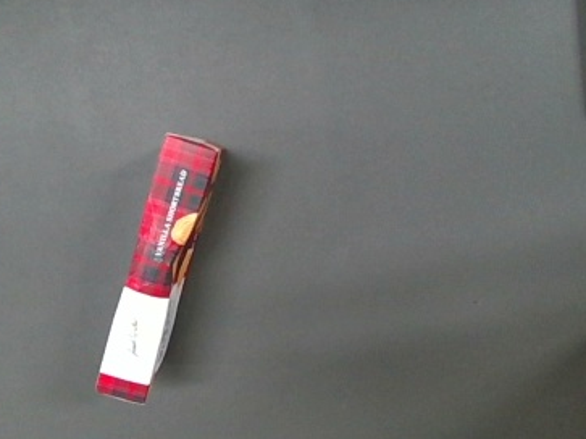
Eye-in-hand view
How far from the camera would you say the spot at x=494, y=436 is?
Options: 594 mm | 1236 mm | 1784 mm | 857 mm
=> 594 mm
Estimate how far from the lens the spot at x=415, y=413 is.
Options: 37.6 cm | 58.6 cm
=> 58.6 cm
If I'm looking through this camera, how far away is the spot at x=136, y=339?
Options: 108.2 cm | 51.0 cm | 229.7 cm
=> 51.0 cm
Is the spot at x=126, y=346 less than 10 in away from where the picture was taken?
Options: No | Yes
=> No
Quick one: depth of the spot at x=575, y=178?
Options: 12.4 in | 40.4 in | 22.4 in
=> 22.4 in
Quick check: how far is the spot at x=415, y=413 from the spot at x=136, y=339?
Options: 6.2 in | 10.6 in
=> 10.6 in
